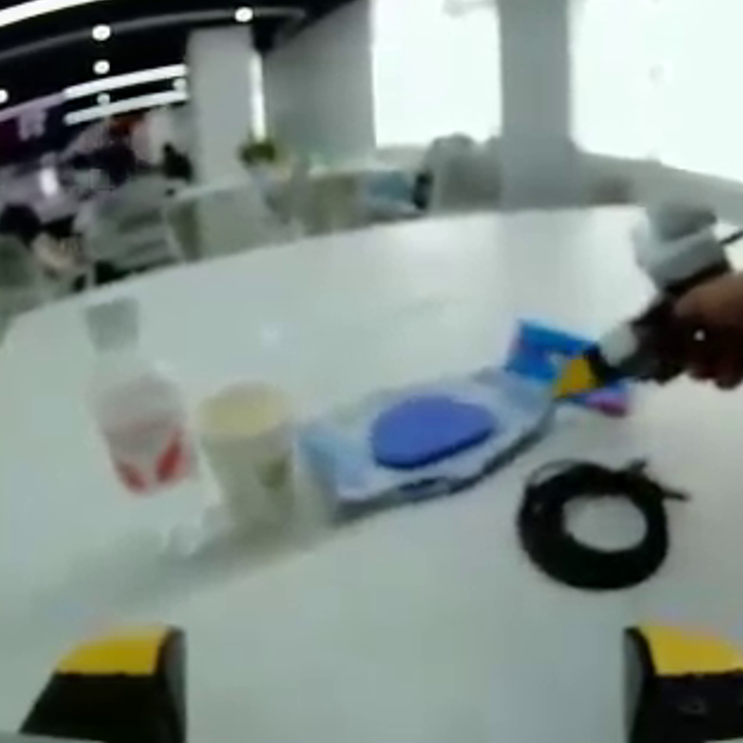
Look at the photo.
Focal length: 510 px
> Quick check: width of the paper cup at (241,422)? Tell me briefly.
The physical width of the paper cup at (241,422) comes out to 56 millimetres.
> Let me know the length of the paper cup at (241,422). Tell me briefly.
Measured end to end, the paper cup at (241,422) is approximately 95 millimetres.
